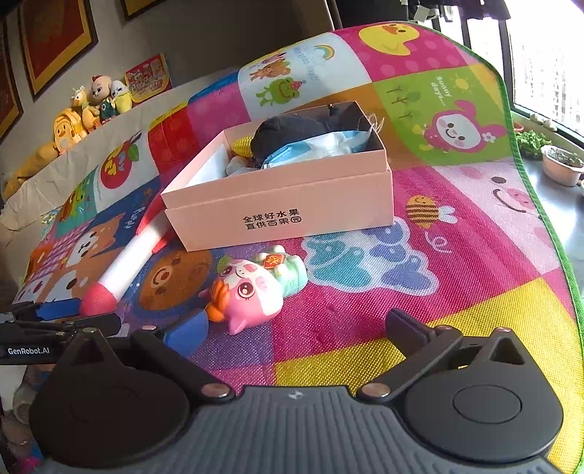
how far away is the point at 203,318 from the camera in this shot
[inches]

I'd say 4.6 in.

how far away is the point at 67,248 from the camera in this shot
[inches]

I'd say 15.3 in.

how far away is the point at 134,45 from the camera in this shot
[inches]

I'd say 35.5 in.

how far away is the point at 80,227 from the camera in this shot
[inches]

I'd say 18.5 in.

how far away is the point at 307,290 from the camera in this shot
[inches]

I'd say 7.5 in.

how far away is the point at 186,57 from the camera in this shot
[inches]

I'd say 38.1 in.

